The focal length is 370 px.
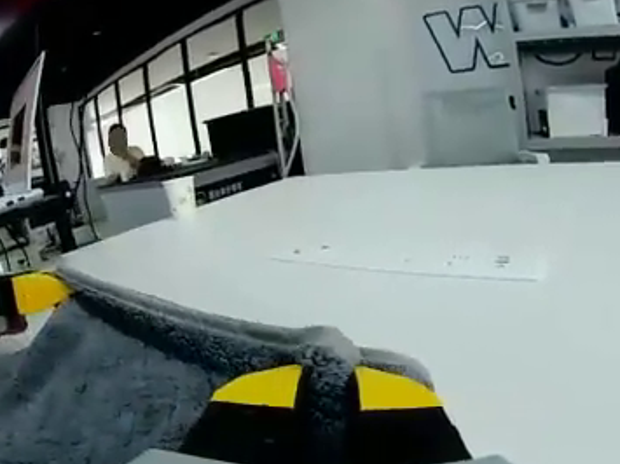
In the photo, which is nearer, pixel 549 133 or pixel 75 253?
pixel 75 253

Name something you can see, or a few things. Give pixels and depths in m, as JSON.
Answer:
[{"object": "flat white sheet", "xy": [411, 262], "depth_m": 0.350}]

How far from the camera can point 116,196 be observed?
2.476m

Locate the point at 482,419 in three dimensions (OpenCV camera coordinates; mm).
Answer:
(82, 93, 148)

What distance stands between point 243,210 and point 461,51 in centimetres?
216.4

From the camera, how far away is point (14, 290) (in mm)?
180

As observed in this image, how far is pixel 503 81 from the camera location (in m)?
2.058

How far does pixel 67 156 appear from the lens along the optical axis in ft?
16.164

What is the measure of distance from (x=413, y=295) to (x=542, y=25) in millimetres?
2001

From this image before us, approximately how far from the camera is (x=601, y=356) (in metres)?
0.155

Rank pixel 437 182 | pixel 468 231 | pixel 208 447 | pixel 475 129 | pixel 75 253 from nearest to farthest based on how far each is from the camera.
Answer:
1. pixel 208 447
2. pixel 468 231
3. pixel 75 253
4. pixel 437 182
5. pixel 475 129

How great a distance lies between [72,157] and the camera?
197.53 inches

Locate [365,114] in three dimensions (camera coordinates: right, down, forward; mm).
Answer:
(385, -807, 2425)

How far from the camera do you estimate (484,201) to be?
520 millimetres

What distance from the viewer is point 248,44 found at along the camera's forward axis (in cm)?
355.4

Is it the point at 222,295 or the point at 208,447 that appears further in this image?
the point at 222,295

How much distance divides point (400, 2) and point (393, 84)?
65.4 cm

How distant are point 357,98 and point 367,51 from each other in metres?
0.343
